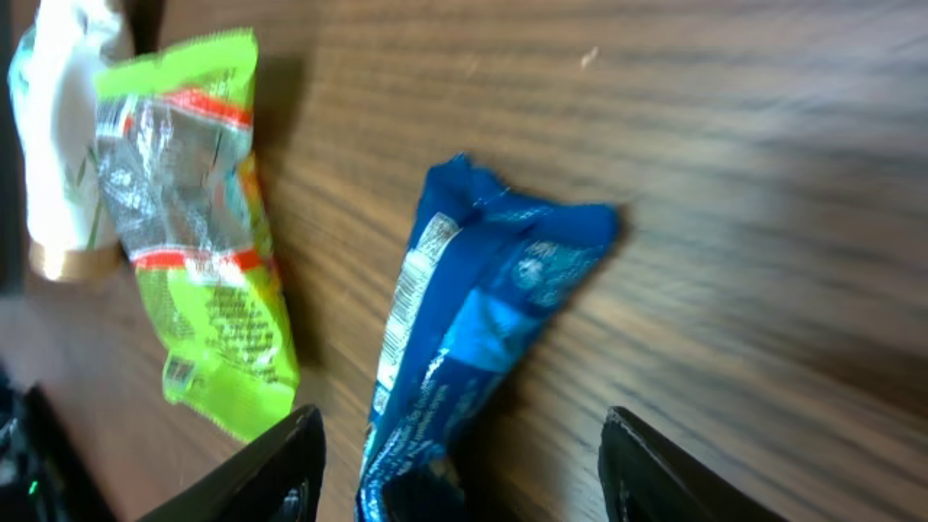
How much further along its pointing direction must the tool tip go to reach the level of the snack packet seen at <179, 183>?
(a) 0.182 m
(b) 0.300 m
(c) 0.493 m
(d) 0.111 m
(d) 0.111 m
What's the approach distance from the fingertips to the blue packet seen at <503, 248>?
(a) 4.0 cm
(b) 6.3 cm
(a) 4.0 cm
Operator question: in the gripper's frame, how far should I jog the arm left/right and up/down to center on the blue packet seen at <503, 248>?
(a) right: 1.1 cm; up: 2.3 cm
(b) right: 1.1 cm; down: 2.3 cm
(a) right: 1.1 cm; up: 2.3 cm
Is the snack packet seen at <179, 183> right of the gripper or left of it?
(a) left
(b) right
(a) left
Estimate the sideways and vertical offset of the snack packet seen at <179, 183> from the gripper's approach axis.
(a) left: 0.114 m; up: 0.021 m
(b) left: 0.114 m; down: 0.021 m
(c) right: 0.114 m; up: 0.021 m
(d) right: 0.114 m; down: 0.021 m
(a) left: 0.114 m; up: 0.021 m
